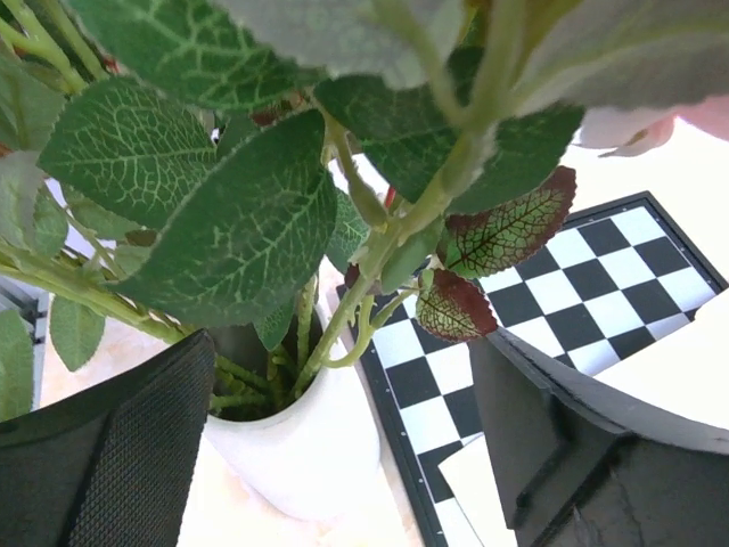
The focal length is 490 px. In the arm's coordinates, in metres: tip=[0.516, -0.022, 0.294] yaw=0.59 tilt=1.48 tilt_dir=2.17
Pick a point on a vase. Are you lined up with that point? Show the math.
Vase: at (302, 456)
Spot straight below the gripper: (348, 337)
Gap right in the picture ≈ -0.031 m
Gap up in the picture ≈ -0.009 m
Picture right, in the arm's axes = (cos(yaw), sin(yaw)) = (cos(0.59), sin(0.59)) = (0.831, 0.556)
Picture up, in the arm's axes = (-sin(yaw), cos(yaw)) = (-0.556, 0.831)
Move = gap right × picture right + gap up × picture up = -0.031 × (0.831, 0.556) + (-0.009) × (-0.556, 0.831) = (-0.021, -0.025) m
Goal = tip + move = (0.516, -0.022) + (-0.021, -0.025) = (0.495, -0.047) m
Length of the move = √((-0.021)² + (-0.025)²) = 0.033 m
Lined up (within 0.02 m)? 0.033 ≥ 0.02, so no
